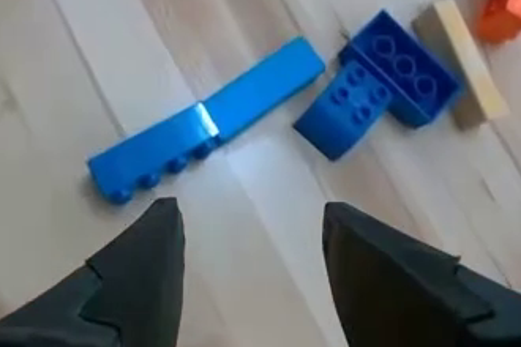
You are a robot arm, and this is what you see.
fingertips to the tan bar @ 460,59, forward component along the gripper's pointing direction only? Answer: The tan bar @ 460,59: 194 millimetres.
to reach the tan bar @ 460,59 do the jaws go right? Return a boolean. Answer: true
